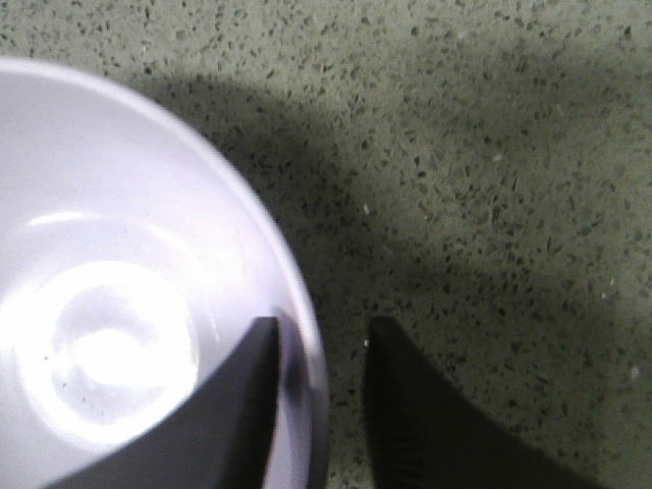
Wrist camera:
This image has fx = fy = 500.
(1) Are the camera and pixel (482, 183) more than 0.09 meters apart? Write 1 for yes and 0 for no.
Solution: 1
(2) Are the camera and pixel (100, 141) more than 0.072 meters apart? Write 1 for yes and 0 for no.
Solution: 1
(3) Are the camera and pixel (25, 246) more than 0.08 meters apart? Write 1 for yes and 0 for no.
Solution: 1
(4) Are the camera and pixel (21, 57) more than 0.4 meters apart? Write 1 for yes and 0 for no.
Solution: 0
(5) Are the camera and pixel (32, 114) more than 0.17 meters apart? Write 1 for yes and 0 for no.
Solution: 0
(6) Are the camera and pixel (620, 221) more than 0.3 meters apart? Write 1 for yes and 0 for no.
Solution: 0
